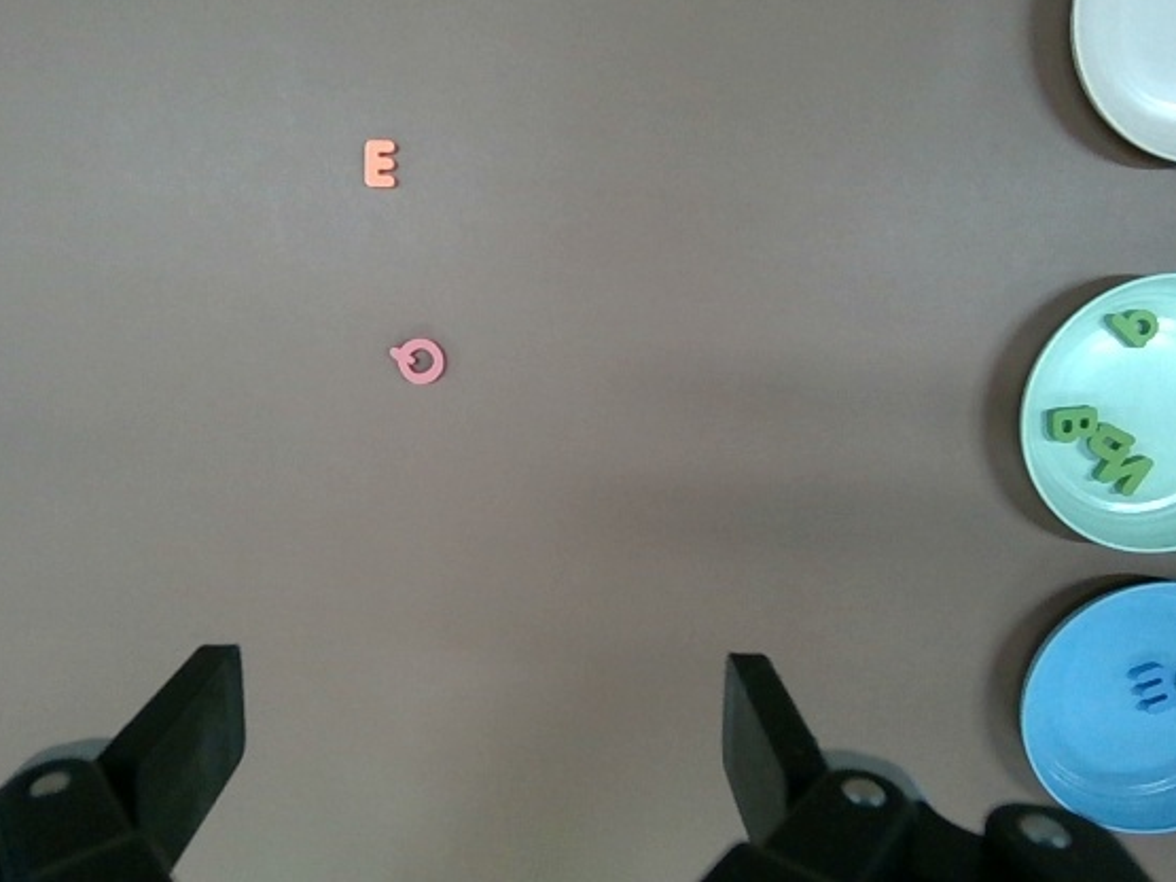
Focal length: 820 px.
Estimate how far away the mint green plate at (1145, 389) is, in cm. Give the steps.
Real span ≈ 18.3 cm
Edge pixels: (1113, 289), (1113, 545)
Apparent span = 545 - 289 = 256 px
Distance = focal length × real span / apparent span = 820 × 18.3 / 256 = 58.6 cm
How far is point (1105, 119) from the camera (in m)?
0.545
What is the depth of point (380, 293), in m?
0.585
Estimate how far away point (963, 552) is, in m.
0.607
